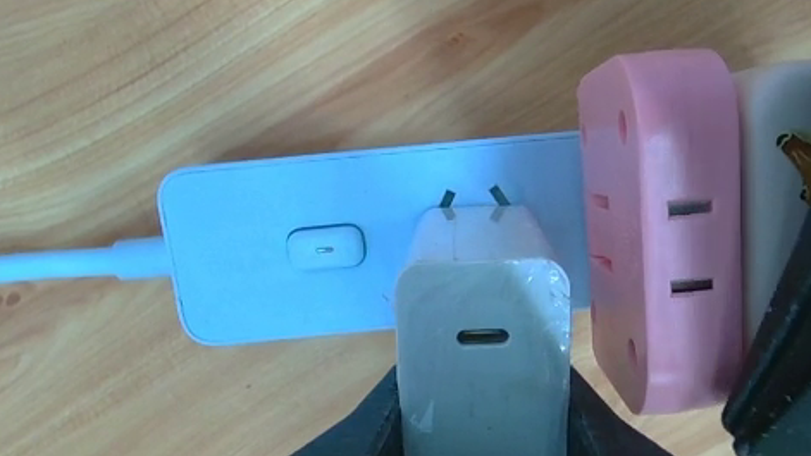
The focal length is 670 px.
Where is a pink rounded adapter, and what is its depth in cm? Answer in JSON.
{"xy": [662, 257], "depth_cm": 10.8}
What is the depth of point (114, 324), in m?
0.187
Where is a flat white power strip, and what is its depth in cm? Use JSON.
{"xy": [274, 248], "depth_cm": 15.9}
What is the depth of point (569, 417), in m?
0.118
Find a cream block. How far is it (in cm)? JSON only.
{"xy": [782, 154], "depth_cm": 10.4}
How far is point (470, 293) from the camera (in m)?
0.107
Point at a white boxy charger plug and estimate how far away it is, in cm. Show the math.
Position in the image: (484, 377)
Edge pixels: (398, 381), (569, 381)
Span in the image = 569 - 398 = 171 px
True span ≈ 2.8 cm
Distance = focal length × true span / span in the image = 670 × 2.8 / 171 = 11.0 cm
